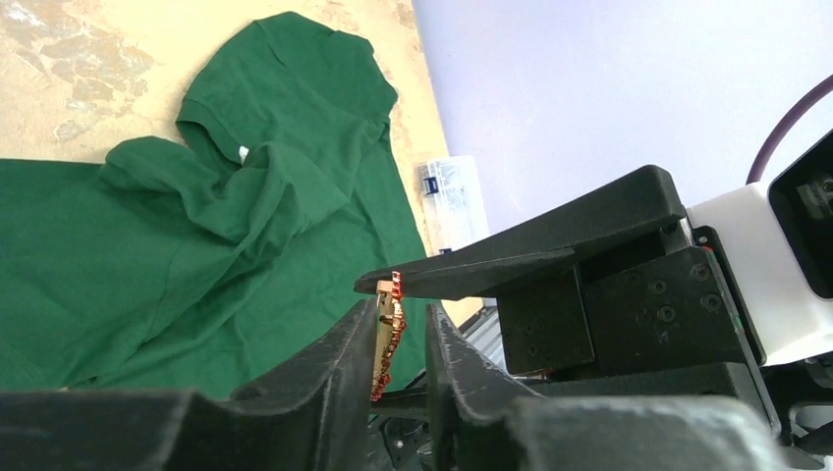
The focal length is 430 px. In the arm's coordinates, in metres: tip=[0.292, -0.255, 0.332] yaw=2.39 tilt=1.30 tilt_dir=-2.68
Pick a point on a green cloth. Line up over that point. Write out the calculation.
Green cloth: pixel (186, 257)
Where the gripper would land: (122, 331)
Gap right in the picture ~ 0.017 m
Gap up in the picture ~ 0.053 m
Picture right, in the arm's axes = (cos(yaw), sin(yaw)) = (cos(2.39), sin(2.39)) = (-0.731, 0.683)
Picture up, in the arm's axes = (-sin(yaw), cos(yaw)) = (-0.683, -0.731)
Move = gap right * picture right + gap up * picture up = 0.017 * (-0.731, 0.683) + 0.053 * (-0.683, -0.731) = (-0.049, -0.027) m
Target = tip + move = (0.292, -0.255) + (-0.049, -0.027) = (0.243, -0.282) m
Distance to move = sqrt((-0.049)**2 + (-0.027)**2) = 0.056 m
Already lined up (within 0.02 m)? 0.056 >= 0.02, so no
